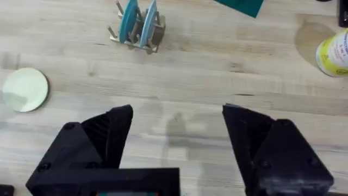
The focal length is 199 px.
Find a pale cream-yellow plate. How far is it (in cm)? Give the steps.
Location: (24, 89)
Endpoints: (25, 67), (25, 112)
Size in pixels = 112 - 67 = 45 px
Actual size ≈ 11.7 cm
Depth = focal length · actual size / size in pixels = 199 · 11.7 / 45 = 51.7 cm
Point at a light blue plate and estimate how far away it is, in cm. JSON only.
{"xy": [146, 24], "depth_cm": 42.3}
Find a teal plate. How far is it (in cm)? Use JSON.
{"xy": [129, 20], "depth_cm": 44.5}
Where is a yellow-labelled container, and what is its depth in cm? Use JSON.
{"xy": [332, 52], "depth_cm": 46.2}
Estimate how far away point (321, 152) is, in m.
0.492
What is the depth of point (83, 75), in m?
0.524
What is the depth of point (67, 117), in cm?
51.0
